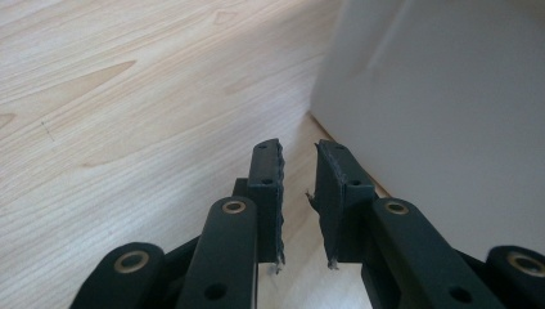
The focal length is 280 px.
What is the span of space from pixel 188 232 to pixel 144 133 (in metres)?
0.064

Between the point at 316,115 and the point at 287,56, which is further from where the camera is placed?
the point at 287,56

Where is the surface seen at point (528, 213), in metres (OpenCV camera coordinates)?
(0.094, 0.021, 0.101)

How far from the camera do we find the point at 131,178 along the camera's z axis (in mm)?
150

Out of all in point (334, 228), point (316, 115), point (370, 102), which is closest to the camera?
point (334, 228)

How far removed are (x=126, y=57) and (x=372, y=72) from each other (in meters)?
0.156

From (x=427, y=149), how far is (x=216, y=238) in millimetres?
102

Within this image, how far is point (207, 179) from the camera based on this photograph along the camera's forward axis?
15.5cm

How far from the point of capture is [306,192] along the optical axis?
15.9 centimetres

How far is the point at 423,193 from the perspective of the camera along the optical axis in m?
0.136

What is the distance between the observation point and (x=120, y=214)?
141 mm

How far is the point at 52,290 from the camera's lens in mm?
124

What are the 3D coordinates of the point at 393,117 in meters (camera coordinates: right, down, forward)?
(0.055, -0.017, 0.127)

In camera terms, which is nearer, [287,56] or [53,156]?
[53,156]

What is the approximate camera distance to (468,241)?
11.3 centimetres

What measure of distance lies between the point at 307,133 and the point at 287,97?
0.097ft

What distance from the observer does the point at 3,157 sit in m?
0.146
